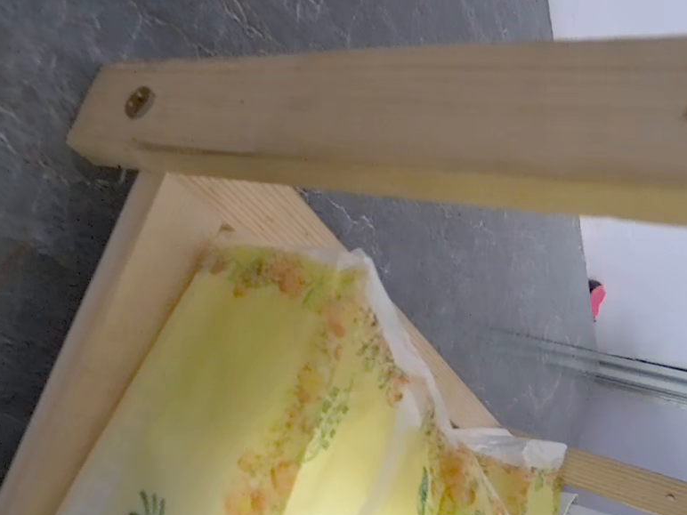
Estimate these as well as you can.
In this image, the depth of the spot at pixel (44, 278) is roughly 126mm.
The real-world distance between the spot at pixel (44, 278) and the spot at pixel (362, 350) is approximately 70mm.
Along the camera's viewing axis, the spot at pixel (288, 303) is 115mm out.
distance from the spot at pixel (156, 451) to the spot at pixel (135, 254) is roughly 39mm
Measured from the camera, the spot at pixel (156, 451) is 107mm away.
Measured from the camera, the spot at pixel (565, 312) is 578mm away.
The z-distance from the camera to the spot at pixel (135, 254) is 124mm.
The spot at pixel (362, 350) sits 120mm from the camera.
